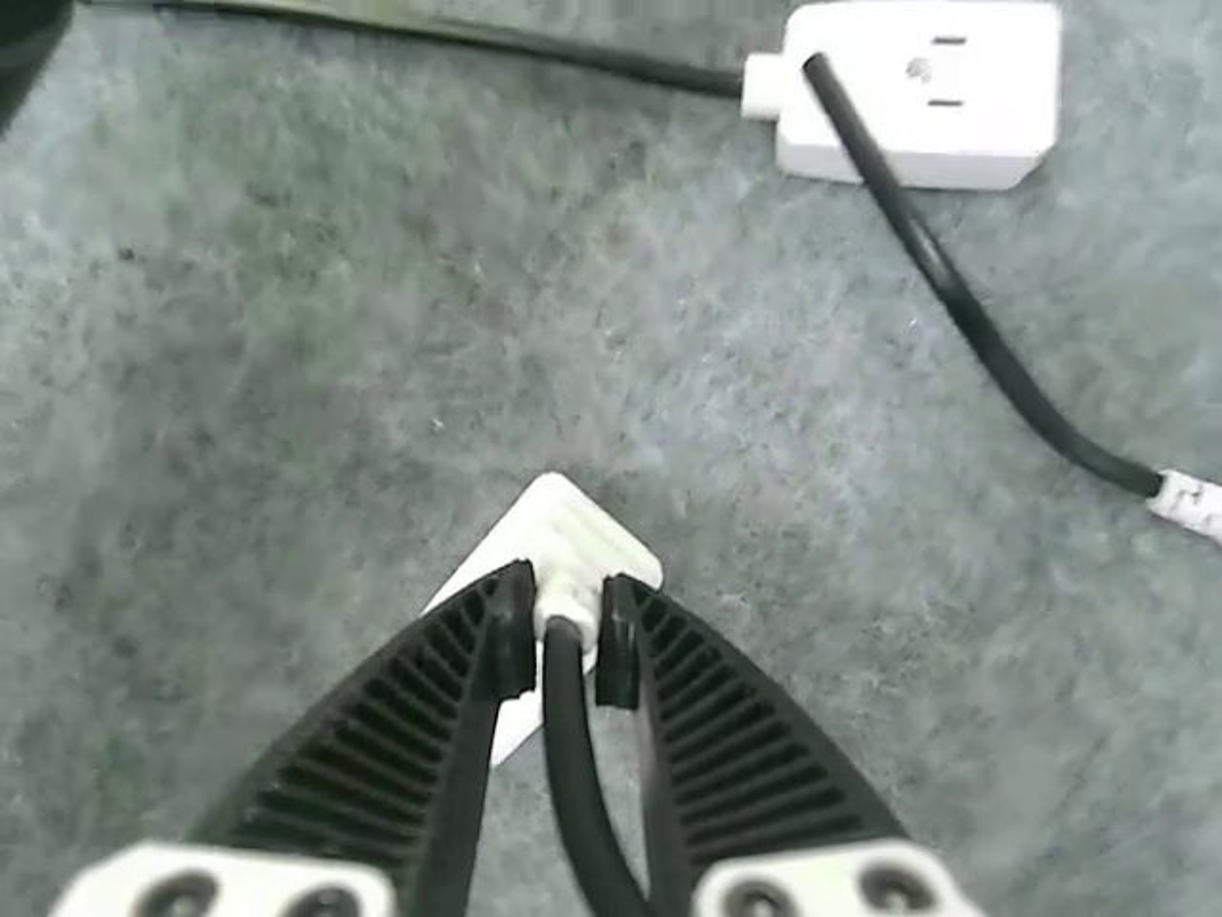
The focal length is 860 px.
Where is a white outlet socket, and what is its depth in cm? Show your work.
Position in the image: (930, 90)
Endpoints: (745, 95), (1060, 95)
Size in pixels = 1060 - 745 = 315 px
Physical size ~ 5.7 cm
Depth = focal length * physical size / size in pixels = 860 * 5.7 / 315 = 15.6 cm
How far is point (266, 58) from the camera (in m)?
0.17
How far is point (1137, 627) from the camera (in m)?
0.18
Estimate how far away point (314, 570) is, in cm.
16.8
